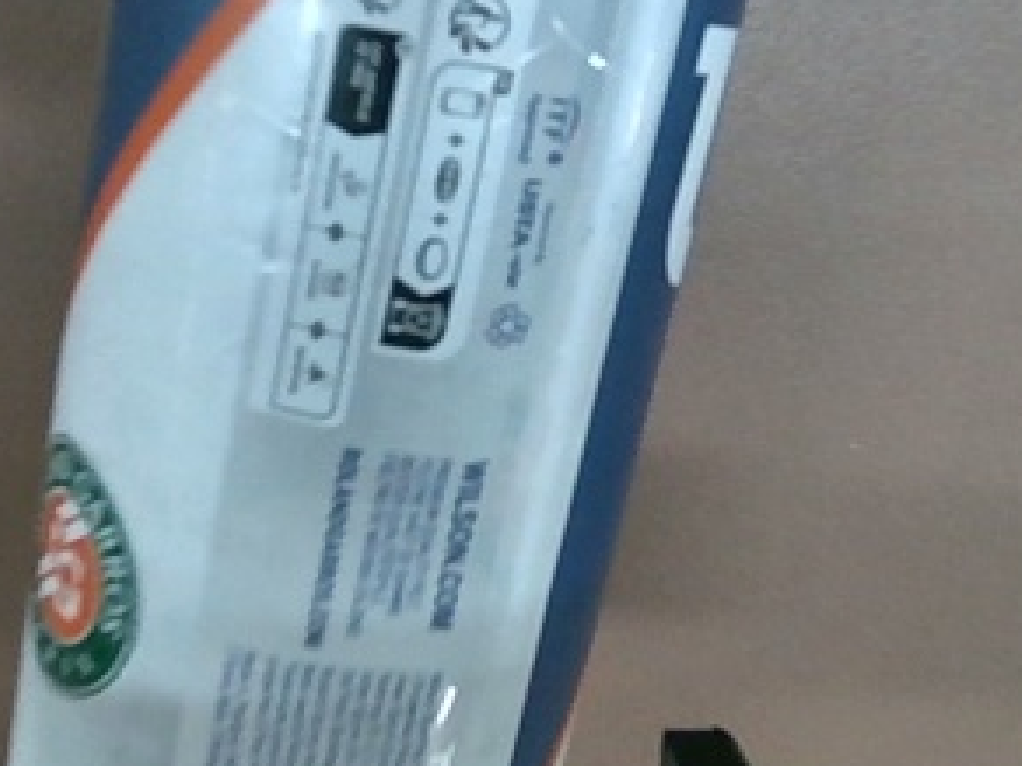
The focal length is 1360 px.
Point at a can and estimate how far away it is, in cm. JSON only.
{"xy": [428, 5], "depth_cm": 13.0}
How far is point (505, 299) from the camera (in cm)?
13.9
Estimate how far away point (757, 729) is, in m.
0.226
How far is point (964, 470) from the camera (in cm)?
21.5
